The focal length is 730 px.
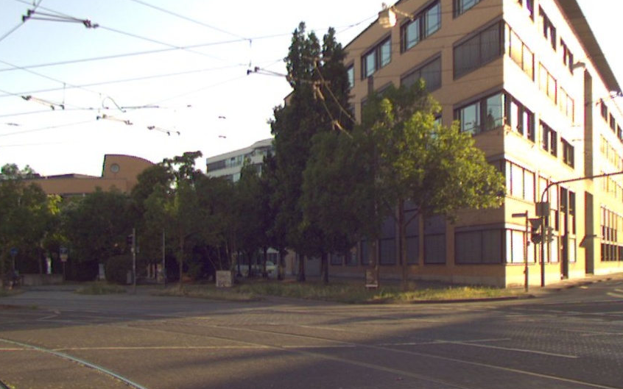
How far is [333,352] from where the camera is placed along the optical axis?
11.5 meters

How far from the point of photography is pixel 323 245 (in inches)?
1639

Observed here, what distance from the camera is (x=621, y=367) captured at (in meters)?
9.52

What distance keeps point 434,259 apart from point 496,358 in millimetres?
35379

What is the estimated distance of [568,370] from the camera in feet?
30.8

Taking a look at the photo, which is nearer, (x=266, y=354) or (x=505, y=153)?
(x=266, y=354)

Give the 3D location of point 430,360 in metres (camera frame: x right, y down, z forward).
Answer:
(1.70, 2.31, 10.40)

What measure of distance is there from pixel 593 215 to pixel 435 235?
2904 centimetres

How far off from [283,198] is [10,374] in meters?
33.0

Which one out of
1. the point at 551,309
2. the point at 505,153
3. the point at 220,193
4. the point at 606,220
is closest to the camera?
the point at 551,309

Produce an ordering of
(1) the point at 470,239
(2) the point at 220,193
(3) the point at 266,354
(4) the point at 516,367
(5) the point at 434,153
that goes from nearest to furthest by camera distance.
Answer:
1. (4) the point at 516,367
2. (3) the point at 266,354
3. (5) the point at 434,153
4. (1) the point at 470,239
5. (2) the point at 220,193

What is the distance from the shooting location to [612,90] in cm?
1883

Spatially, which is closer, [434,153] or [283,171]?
[434,153]

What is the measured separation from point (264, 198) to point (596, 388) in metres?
38.9

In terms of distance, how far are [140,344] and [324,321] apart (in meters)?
5.72

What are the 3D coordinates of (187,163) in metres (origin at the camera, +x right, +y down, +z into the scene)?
(-9.36, -2.22, 55.42)

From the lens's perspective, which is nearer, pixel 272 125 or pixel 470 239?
pixel 470 239

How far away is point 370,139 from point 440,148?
288 centimetres

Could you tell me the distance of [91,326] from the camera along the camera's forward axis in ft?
55.7

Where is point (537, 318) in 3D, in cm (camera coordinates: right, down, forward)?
(549, 293, 1788)

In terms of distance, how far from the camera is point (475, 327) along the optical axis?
49.9ft

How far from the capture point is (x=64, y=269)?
61745 millimetres

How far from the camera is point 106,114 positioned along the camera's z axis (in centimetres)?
2038
